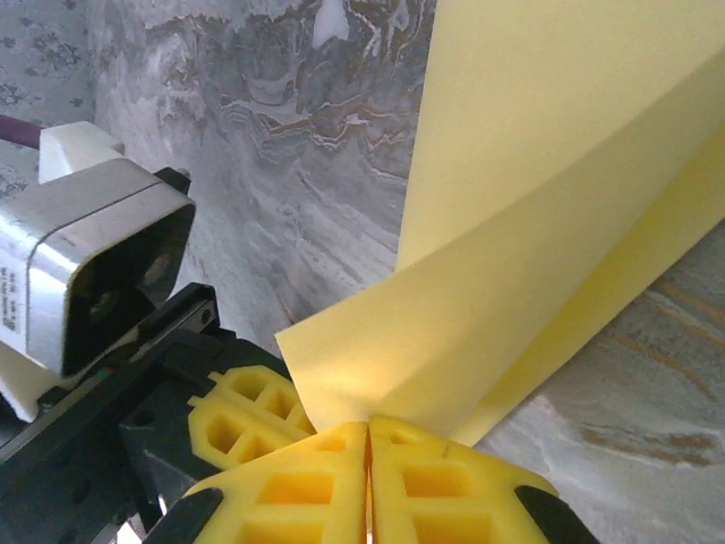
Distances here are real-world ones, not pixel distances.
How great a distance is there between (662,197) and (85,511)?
0.529ft

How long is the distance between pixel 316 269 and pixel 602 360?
0.106m

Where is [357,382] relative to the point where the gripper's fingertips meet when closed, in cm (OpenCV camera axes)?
(-0.2, -1.2, 0.2)

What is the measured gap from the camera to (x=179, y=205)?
0.111 m

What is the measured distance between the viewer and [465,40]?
0.346ft

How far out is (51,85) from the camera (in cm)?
54.9

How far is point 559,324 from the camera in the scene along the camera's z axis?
90 mm

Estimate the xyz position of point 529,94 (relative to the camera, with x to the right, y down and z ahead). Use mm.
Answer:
(36, -38, 95)

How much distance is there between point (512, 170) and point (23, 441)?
140 mm

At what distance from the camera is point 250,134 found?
0.665ft

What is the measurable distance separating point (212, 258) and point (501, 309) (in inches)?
8.06

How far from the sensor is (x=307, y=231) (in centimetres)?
17.1

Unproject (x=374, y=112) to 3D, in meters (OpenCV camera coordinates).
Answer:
(0.003, -0.049, 0.135)

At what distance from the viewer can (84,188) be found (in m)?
0.100

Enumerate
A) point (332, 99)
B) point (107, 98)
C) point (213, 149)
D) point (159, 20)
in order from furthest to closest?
point (107, 98) → point (159, 20) → point (213, 149) → point (332, 99)

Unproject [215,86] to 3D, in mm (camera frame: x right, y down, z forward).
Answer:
(-78, -97, 230)

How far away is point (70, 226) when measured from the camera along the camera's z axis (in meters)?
0.091

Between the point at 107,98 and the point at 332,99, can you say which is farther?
the point at 107,98

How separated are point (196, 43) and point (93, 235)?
200mm

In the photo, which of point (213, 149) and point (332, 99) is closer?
point (332, 99)

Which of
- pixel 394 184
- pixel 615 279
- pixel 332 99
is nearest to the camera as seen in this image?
pixel 615 279

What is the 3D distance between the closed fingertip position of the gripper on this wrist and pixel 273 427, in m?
0.051

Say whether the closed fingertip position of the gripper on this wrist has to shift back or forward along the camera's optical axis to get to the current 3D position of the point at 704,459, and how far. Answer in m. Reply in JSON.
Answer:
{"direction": "back", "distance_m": 0.018}

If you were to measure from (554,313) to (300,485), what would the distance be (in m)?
0.059

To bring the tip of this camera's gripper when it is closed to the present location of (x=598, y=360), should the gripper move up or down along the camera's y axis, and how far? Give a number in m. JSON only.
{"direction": "up", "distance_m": 0.018}

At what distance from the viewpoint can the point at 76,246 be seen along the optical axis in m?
0.088

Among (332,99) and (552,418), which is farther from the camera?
(332,99)
